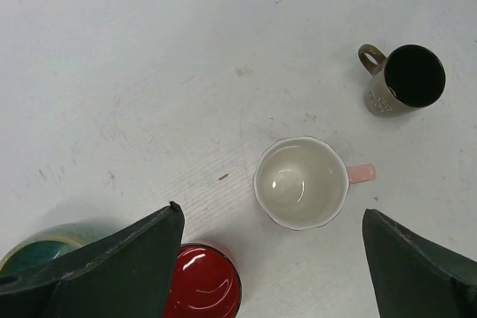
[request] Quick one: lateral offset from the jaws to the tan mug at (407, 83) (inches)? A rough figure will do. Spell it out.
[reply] right five inches
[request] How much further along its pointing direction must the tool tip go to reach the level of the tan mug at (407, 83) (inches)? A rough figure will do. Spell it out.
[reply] nine inches
